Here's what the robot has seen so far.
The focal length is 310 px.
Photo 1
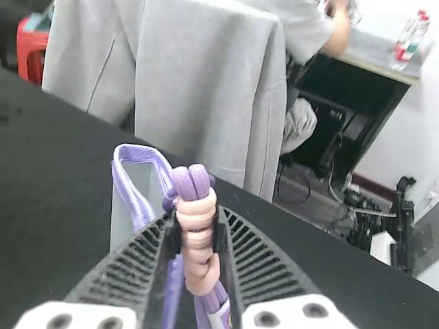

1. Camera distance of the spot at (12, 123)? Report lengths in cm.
48.7
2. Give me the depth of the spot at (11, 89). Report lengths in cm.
54.7
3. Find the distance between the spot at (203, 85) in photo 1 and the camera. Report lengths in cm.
59.1
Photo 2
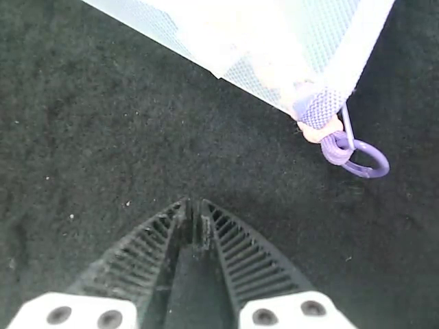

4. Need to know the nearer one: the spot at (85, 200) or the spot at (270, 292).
spot at (270, 292)
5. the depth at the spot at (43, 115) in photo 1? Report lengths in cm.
51.4
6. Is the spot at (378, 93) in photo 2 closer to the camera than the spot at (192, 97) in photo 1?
Yes
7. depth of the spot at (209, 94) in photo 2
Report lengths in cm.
14.3
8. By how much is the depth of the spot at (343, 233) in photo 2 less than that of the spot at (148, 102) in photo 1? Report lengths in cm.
47.9
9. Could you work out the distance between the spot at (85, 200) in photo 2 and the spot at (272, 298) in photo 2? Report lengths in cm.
9.3
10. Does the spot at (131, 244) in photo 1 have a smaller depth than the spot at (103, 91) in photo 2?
Yes
